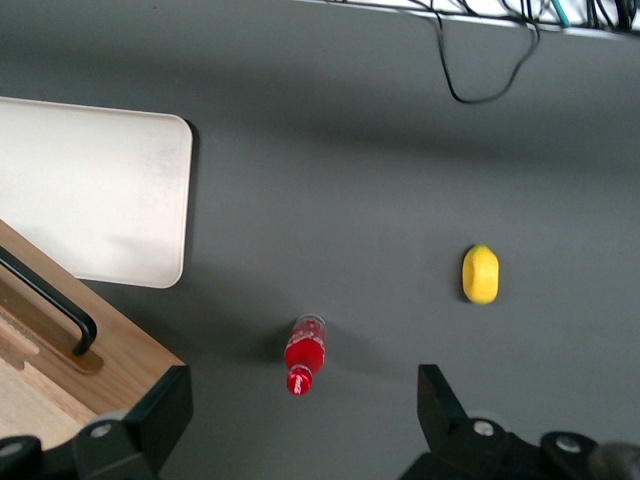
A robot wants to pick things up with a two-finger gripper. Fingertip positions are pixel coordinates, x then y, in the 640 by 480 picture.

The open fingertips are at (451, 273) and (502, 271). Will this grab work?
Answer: Yes

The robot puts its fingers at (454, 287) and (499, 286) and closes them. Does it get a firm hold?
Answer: Yes

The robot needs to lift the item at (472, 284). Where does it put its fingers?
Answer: [[452, 275], [500, 273]]

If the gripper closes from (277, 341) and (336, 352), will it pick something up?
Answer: No

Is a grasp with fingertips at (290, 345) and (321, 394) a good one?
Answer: Yes

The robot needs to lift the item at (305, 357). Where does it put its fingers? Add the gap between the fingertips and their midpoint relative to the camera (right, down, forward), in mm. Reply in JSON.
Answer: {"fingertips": [[270, 381], [329, 358]], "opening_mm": 76, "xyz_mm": [-30, 154, 457]}

